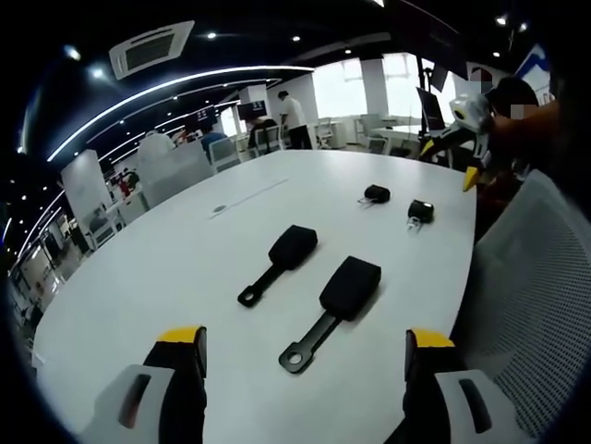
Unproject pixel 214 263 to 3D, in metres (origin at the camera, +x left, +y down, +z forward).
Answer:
(0.163, 0.048, 0.327)

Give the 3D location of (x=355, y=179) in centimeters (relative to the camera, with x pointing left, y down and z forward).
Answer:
(-14.8, -16.5, 54.3)

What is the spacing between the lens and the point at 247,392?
144mm

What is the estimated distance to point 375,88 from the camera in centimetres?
321.2

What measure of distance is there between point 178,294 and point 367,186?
497 millimetres

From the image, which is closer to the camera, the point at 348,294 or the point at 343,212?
the point at 348,294

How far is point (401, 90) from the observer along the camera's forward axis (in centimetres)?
285.0

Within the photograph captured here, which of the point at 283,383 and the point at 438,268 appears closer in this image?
the point at 283,383

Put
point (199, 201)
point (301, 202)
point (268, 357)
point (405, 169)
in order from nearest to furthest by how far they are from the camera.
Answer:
point (268, 357) < point (301, 202) < point (405, 169) < point (199, 201)

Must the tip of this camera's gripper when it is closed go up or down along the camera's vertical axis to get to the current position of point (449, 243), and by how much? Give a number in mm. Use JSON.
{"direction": "up", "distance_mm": 46}

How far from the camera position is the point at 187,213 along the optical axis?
568mm

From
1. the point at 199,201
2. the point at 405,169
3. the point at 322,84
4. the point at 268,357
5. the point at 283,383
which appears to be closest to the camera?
the point at 283,383

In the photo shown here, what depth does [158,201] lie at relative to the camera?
2.851 ft

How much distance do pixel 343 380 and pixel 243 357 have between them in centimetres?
11.0

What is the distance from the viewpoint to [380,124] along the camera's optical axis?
2.65 meters

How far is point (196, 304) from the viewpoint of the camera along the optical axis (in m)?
0.25

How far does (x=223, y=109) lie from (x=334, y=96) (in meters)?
3.55

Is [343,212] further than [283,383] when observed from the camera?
Yes

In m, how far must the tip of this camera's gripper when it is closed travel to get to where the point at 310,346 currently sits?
0.08

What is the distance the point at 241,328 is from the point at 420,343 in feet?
0.66

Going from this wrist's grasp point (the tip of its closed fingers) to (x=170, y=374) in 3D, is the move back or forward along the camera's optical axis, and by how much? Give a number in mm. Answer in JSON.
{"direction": "back", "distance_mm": 64}

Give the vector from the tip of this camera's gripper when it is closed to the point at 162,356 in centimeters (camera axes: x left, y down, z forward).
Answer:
(6.9, -0.3, -5.5)

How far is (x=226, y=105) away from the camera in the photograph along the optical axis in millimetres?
4921

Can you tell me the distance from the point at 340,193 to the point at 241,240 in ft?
0.86

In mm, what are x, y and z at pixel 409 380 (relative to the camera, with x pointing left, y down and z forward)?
(-45, 62, 58)

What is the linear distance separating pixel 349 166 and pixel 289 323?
59.1cm

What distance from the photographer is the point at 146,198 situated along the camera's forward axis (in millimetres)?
827
